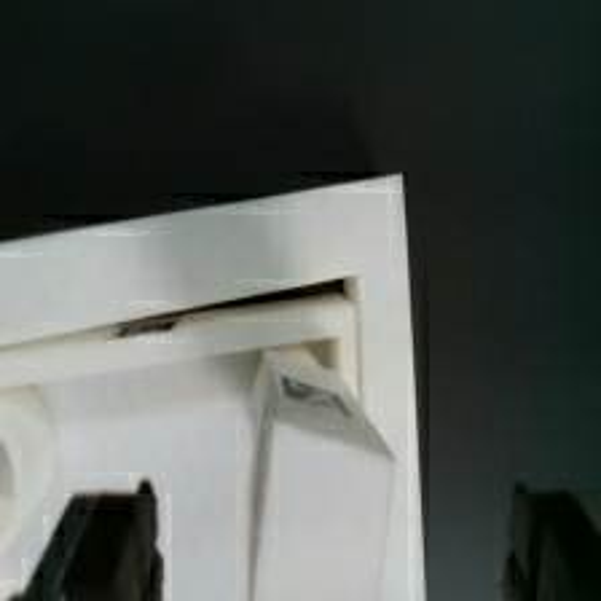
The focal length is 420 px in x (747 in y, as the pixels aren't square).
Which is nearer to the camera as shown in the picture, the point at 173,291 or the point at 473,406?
the point at 173,291

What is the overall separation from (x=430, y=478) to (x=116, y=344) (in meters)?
0.137

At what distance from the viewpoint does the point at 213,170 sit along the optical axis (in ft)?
0.581

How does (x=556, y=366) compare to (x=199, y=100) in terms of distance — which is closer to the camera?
(x=199, y=100)

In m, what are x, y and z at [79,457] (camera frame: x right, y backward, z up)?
(-0.092, -0.174, -0.037)

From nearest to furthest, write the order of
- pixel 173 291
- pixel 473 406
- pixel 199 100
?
pixel 173 291 → pixel 199 100 → pixel 473 406

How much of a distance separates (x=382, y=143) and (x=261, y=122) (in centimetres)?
5.3

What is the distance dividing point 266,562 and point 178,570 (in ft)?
0.317

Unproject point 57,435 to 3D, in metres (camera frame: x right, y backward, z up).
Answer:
(-0.100, -0.172, -0.032)

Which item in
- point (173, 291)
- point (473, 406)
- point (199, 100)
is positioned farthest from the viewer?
point (473, 406)

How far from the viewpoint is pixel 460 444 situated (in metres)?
0.196

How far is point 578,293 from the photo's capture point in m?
0.200

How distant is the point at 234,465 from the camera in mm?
181

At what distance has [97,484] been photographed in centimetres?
17.6

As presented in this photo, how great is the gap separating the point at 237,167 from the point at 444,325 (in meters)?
0.100

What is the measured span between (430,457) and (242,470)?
85 mm

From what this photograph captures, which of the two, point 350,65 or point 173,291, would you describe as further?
point 350,65

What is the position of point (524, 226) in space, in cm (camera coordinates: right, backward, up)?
(10.1, -19.5, 1.8)

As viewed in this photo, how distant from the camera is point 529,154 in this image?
194 mm

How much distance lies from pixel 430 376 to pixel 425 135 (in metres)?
0.061

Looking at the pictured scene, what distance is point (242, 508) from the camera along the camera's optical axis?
18.2 centimetres

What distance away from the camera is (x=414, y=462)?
0.540 ft

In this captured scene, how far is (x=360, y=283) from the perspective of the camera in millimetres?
159
